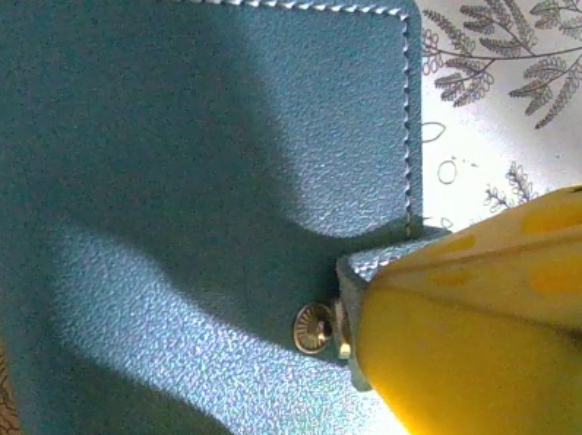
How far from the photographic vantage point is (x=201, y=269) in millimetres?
79

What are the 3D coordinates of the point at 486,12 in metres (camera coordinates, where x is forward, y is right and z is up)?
(0.141, 0.046, 0.048)

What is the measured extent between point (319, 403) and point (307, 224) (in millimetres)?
30

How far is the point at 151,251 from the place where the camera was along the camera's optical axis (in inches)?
2.97

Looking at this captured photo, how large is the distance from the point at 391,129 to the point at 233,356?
4.4 centimetres

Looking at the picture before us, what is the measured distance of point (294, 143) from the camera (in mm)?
85

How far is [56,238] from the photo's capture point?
2.73 inches

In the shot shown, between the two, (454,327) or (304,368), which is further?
(304,368)

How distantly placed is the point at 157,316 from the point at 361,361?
0.101ft

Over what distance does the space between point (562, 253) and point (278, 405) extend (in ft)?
0.153

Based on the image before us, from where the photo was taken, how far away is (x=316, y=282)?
0.294ft

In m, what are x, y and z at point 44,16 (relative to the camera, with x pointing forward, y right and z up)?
(0.067, -0.029, 0.023)

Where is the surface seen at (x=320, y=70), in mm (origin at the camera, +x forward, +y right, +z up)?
(87, 4, 21)

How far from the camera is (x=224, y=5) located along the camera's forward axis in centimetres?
7.7

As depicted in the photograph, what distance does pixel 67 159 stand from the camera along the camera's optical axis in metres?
0.069

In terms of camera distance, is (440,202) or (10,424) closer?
(10,424)

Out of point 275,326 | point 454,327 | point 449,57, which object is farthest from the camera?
point 449,57

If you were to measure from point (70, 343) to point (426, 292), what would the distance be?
0.150 ft

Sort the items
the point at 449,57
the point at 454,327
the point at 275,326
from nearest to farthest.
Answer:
the point at 454,327 → the point at 275,326 → the point at 449,57

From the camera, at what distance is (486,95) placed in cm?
14.2

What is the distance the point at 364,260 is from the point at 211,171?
0.094 feet

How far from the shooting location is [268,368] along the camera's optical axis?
0.284 ft
